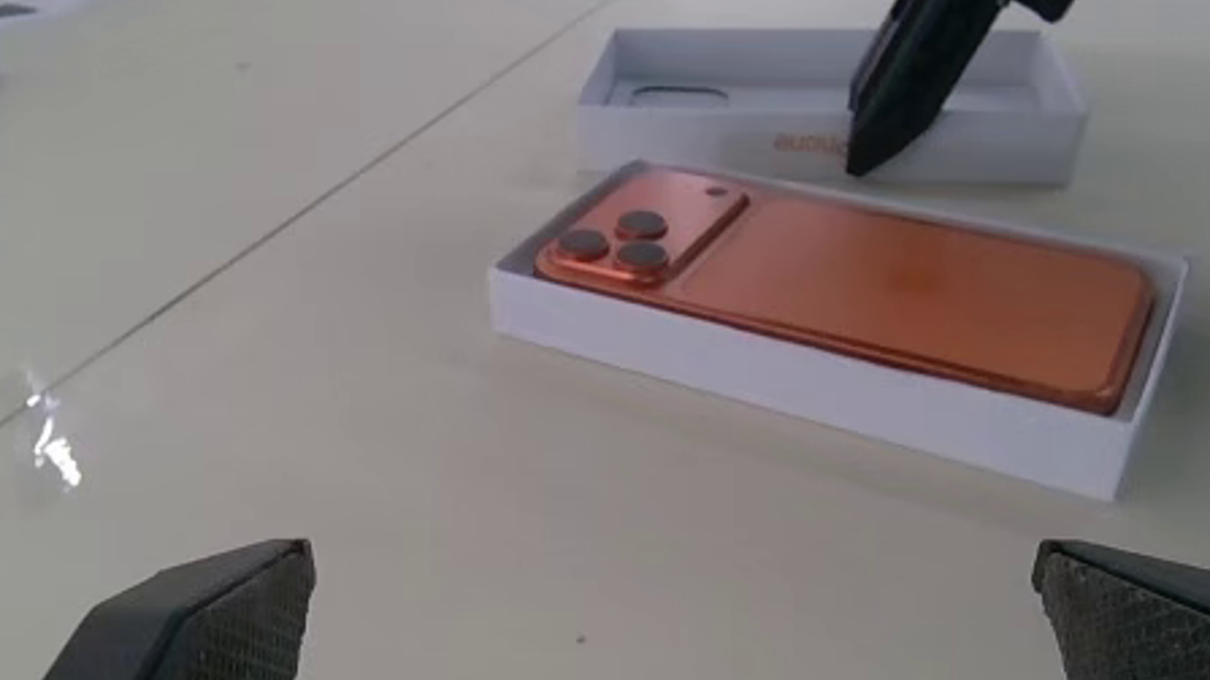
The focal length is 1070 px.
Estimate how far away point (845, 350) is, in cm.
26.5
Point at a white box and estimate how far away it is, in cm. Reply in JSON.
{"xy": [1059, 448], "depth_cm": 24.2}
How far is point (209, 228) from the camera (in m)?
0.38
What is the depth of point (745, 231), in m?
0.32
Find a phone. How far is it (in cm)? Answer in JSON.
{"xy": [1019, 315], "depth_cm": 26.9}
